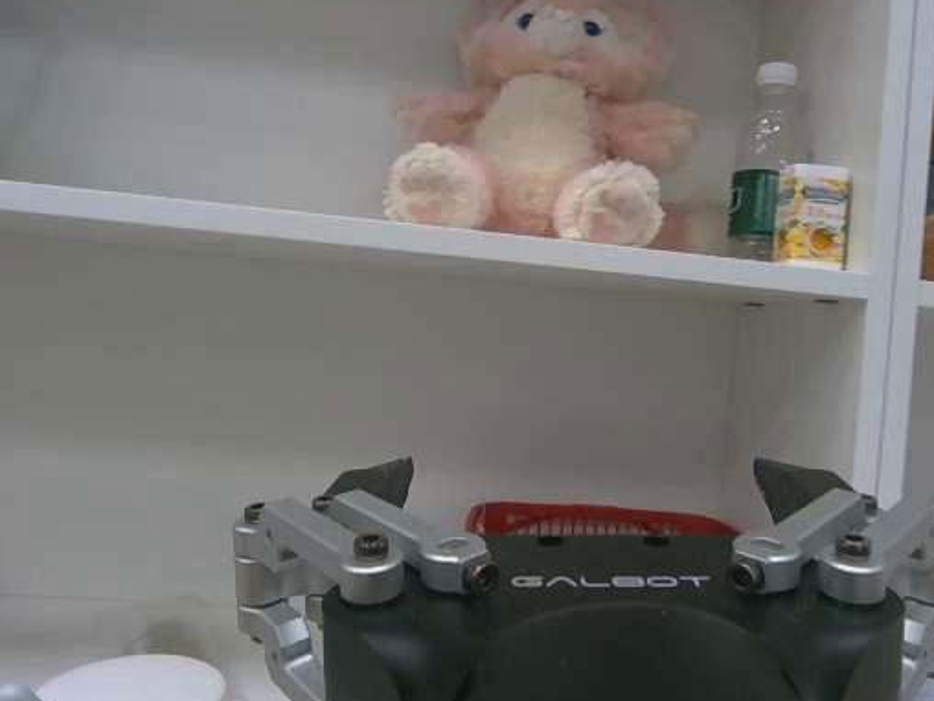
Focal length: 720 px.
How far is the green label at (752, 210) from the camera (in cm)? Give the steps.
Real size ≈ 5.3 cm
Opposite edges: (752, 170), (752, 234)
Size in the image = 234 − 170 = 64 px
Distance = focal length × real size / size in the image = 720 × 5.3 / 64 = 59.6 cm
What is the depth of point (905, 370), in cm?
49.9
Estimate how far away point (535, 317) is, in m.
0.708
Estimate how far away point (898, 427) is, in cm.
49.8
